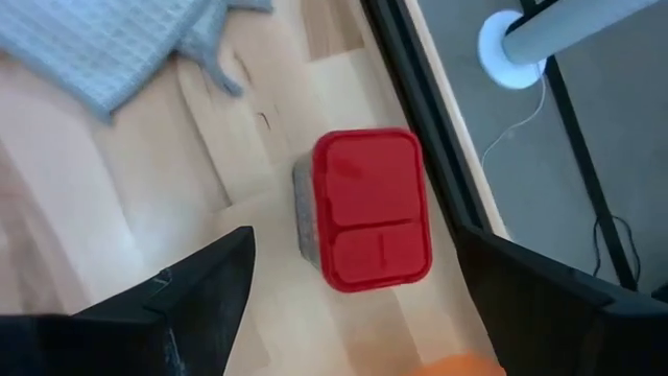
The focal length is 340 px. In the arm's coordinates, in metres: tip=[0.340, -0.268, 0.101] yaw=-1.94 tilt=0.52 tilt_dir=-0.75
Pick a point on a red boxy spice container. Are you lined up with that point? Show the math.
Red boxy spice container: pixel (372, 209)
Spot straight below the gripper: (345, 240)
Gap right in the picture ≈ 0.010 m
Gap up in the picture ≈ 0.013 m
Picture right, in the arm's axes = (cos(yaw), sin(yaw)) = (cos(-1.94), sin(-1.94)) = (-0.361, -0.933)
Picture up, in the arm's axes = (-sin(yaw), cos(yaw)) = (0.933, -0.361)
Move = gap right × picture right + gap up × picture up = 0.010 × (-0.361, -0.933) + 0.013 × (0.933, -0.361) = (0.009, -0.014) m
Goal = tip + move = (0.340, -0.268) + (0.009, -0.014) = (0.349, -0.282) m
Length of the move = √(0.009² + (-0.014)²) = 0.017 m
Lined up (within 0.02 m)? 0.017 < 0.02, so yes
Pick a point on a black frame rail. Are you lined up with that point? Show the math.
Black frame rail: pixel (419, 115)
Spot straight below the gripper: (345, 240)
Gap right in the picture ≈ 0.069 m
Gap up in the picture ≈ 0.080 m
Picture right, in the arm's axes = (cos(yaw), sin(yaw)) = (cos(-1.94), sin(-1.94)) = (-0.361, -0.933)
Picture up, in the arm's axes = (-sin(yaw), cos(yaw)) = (0.933, -0.361)
Move = gap right × picture right + gap up × picture up = 0.069 × (-0.361, -0.933) + 0.080 × (0.933, -0.361) = (0.050, -0.093) m
Goal = tip + move = (0.340, -0.268) + (0.050, -0.093) = (0.390, -0.361) m
Length of the move = √(0.050² + (-0.093)²) = 0.106 m
Lined up (within 0.02 m)? 0.106 ≥ 0.02, so no
